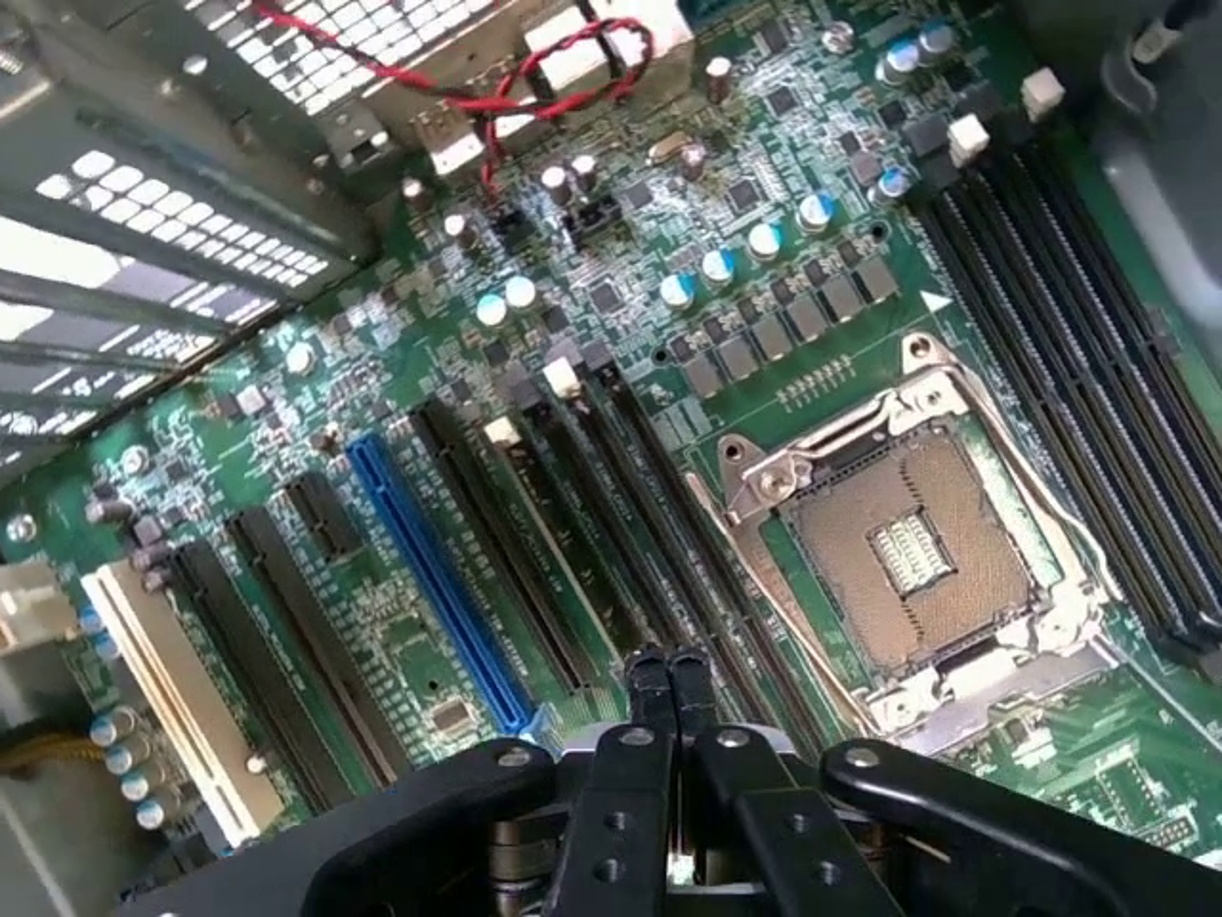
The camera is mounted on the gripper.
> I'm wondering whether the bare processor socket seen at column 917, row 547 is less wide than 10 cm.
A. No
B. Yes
B. Yes
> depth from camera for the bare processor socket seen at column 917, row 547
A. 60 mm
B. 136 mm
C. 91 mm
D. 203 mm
D. 203 mm
